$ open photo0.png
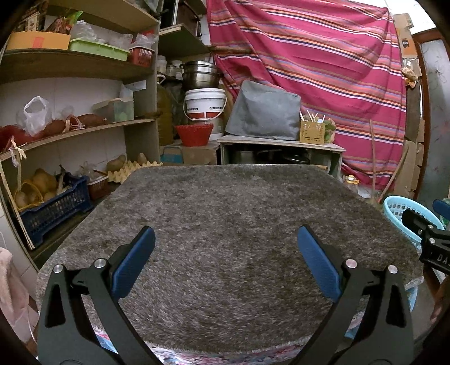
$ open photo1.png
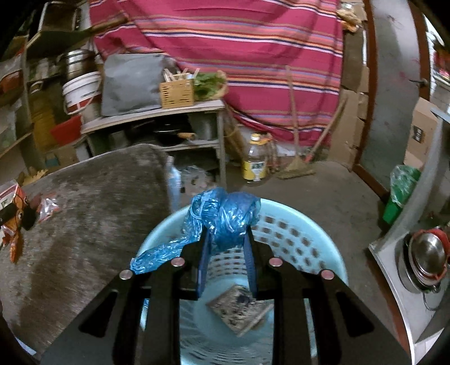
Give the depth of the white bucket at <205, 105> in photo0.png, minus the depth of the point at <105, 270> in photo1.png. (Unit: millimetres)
938 mm
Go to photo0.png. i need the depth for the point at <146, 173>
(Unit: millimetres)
581 mm
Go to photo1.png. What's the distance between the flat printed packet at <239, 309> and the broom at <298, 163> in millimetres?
1155 mm
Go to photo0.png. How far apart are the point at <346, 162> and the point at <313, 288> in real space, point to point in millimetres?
1440 mm
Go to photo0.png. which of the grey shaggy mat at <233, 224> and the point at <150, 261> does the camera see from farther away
the grey shaggy mat at <233, 224>
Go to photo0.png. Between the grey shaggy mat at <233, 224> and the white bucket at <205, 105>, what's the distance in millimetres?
986 mm
